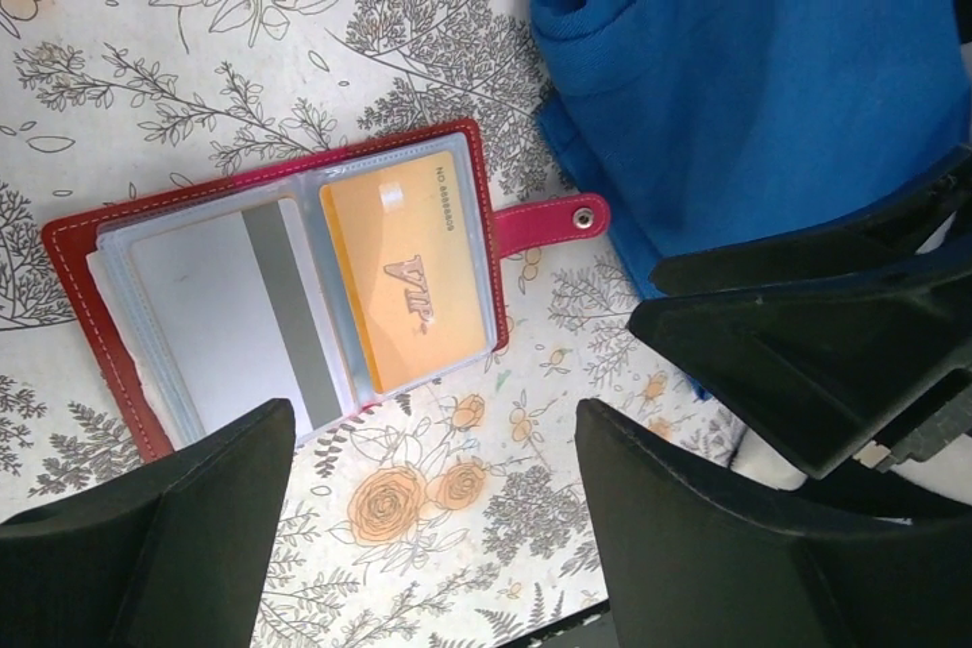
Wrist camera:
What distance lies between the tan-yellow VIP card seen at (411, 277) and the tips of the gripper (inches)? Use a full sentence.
The straight-line distance between the gripper tips and the tan-yellow VIP card seen at (411, 277) is 3.4 inches.
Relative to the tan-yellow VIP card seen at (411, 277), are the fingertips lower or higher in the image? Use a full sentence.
The fingertips are lower in the image.
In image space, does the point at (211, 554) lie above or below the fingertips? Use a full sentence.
The point at (211, 554) appears below the fingertips in the shot.
